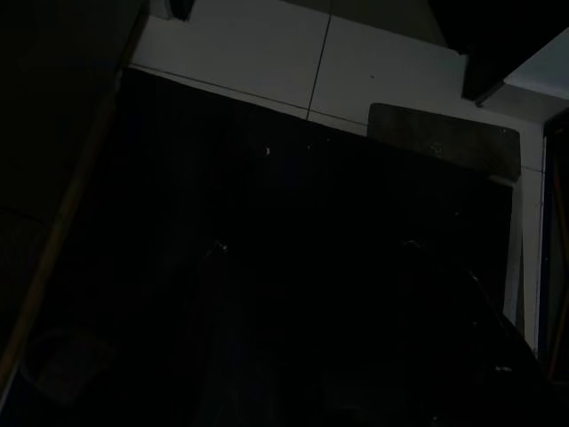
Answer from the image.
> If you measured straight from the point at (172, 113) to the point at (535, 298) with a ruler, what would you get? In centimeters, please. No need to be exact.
93 cm
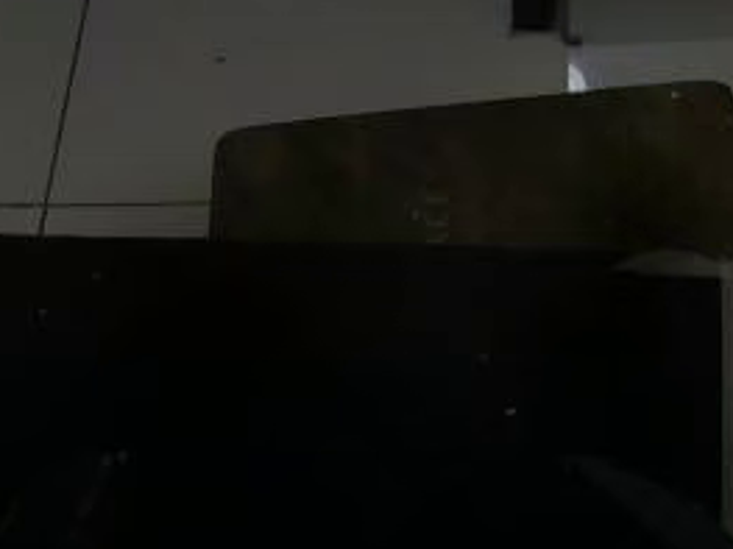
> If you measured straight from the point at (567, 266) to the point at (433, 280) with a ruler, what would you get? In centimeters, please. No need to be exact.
10 cm
